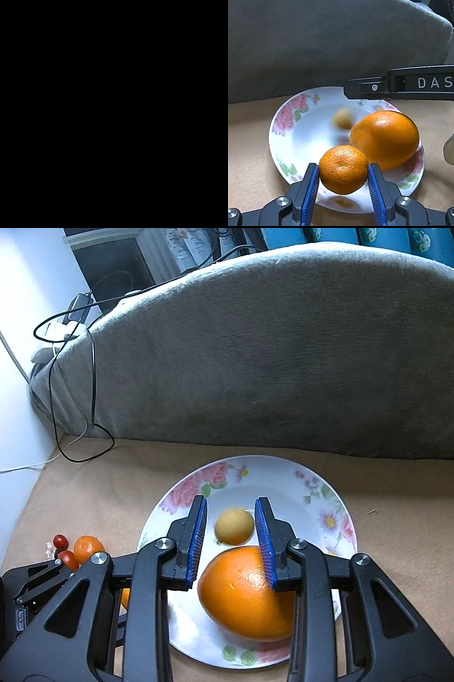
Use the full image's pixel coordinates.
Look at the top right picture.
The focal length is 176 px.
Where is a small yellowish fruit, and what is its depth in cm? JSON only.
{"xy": [343, 118], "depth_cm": 23.6}
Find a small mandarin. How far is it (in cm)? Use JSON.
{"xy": [342, 171], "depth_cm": 11.0}
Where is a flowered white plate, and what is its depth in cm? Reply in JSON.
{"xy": [286, 133], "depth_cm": 18.8}
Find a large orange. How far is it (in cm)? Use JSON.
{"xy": [383, 139], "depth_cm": 16.1}
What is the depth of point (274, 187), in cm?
15.9
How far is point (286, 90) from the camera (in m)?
0.26
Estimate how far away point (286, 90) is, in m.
0.26
